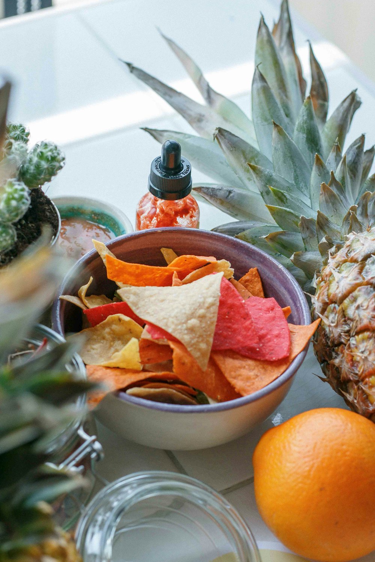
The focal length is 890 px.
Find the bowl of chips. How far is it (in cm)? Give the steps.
Pixel: (185, 334)
Endpoints: (57, 300), (299, 365)
Apparent span = √((299 − 57)² + (365 − 300)²) = 251 px
True span ≈ 15.2 cm
Distance from the camera = focal length × true span ÷ apparent span = 890 × 15.2 ÷ 251 = 53.9 cm
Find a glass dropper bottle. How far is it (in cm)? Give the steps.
Pixel: (168, 192)
Endpoints: (165, 226), (175, 140)
Apparent span = √((175 − 165)² + (226 − 140)²) = 87 px
True span ≈ 6.0 cm
Distance from the camera = focal length × true span ÷ apparent span = 890 × 6.0 ÷ 87 = 61.4 cm
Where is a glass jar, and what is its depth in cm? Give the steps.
Pixel: (72, 435)
Endpoints: (48, 328), (77, 520)
Apparent span = √((77 − 48)² + (520 − 328)²) = 194 px
True span ≈ 10.3 cm
Distance from the camera = focal length × true span ÷ apparent span = 890 × 10.3 ÷ 194 = 47.3 cm
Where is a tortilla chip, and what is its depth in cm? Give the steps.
Pixel: (258, 369)
Endpoints: (227, 378), (319, 321)
Apparent span = √((319 − 227)² + (378 − 321)²) = 108 px
True span ≈ 6.5 cm
Distance from the camera = focal length × true span ÷ apparent span = 890 × 6.5 ÷ 108 = 53.6 cm
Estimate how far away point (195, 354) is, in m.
0.51
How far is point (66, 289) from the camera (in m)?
0.56
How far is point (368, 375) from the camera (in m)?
0.54
